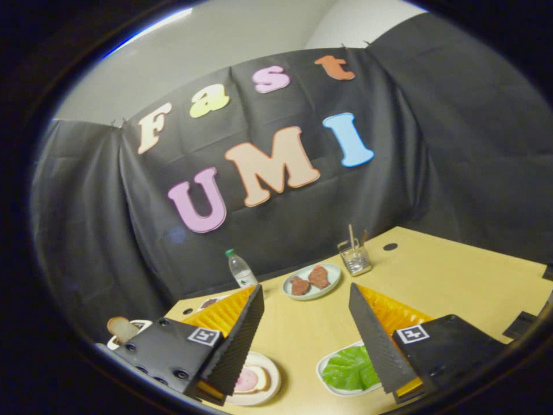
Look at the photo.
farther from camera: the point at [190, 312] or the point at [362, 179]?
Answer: the point at [362, 179]
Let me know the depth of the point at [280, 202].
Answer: around 85.7 centimetres
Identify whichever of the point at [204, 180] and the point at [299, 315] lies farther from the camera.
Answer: the point at [204, 180]
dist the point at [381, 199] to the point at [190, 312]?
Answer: around 103.8 centimetres
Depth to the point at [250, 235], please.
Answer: around 87.7 centimetres
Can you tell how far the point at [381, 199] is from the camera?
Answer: around 76.6 centimetres
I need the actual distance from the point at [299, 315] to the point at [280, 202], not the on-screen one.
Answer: around 56.4 centimetres
